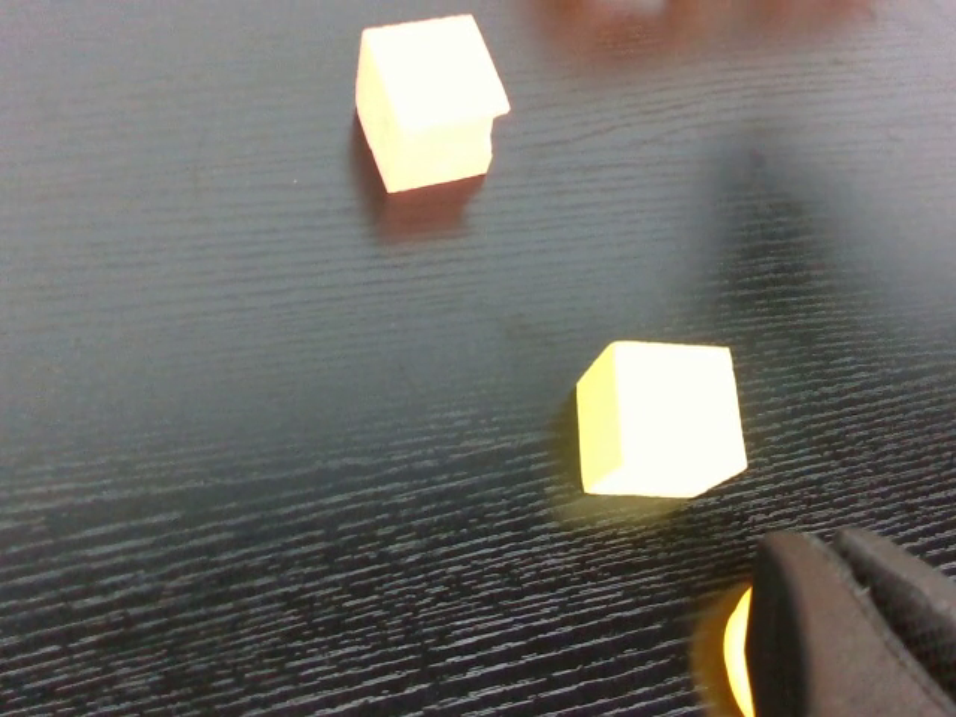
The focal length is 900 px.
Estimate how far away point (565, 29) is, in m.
0.357
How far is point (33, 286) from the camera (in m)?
0.274
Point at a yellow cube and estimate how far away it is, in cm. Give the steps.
Pixel: (659, 410)
Opposite edges: (578, 420), (740, 420)
Size in pixels = 740 - 578 = 162 px
Actual size: about 4.9 cm
Distance from the camera = focal length * actual size / size in pixels = 900 * 4.9 / 162 = 27.2 cm
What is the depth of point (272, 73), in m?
0.322
